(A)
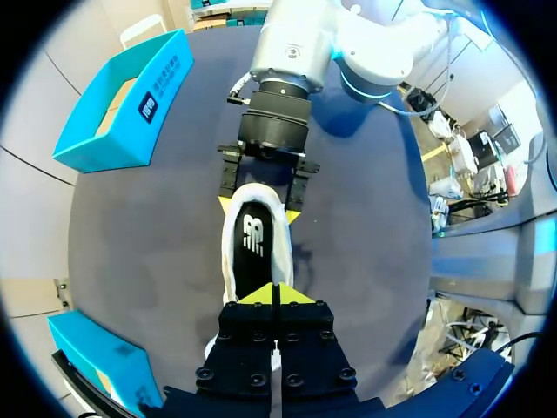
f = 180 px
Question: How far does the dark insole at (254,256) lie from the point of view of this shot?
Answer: Approx. 26.0 centimeters.

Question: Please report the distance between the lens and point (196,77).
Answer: Approx. 35.8 centimeters.

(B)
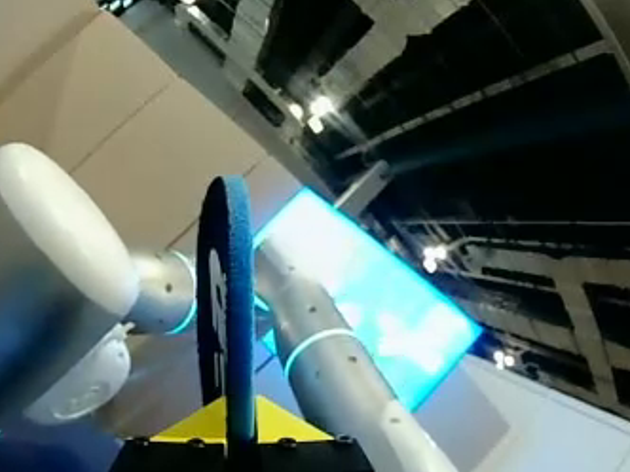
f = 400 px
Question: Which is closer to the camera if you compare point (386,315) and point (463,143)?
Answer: Point (386,315).

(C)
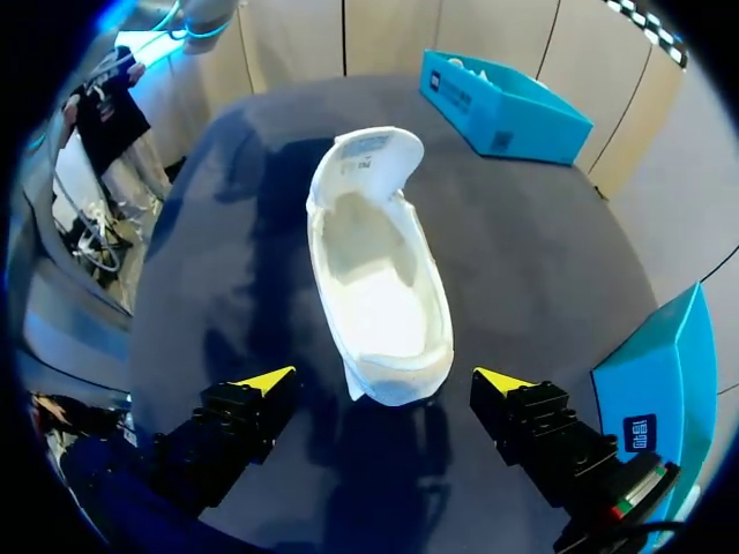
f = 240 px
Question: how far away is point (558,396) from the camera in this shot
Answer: Approx. 6.4 centimeters.

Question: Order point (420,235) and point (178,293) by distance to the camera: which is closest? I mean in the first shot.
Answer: Point (178,293).

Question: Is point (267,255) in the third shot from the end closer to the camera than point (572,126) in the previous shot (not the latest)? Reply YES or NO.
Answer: YES.

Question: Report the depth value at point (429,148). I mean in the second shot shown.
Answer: Approx. 669.7 centimeters.

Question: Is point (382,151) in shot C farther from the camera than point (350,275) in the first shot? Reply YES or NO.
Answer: NO.

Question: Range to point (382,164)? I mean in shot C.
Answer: Approx. 15.7 centimeters.

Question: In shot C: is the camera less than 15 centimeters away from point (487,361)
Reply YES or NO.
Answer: NO.

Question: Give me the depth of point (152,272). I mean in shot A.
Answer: Approx. 27.6 centimeters.

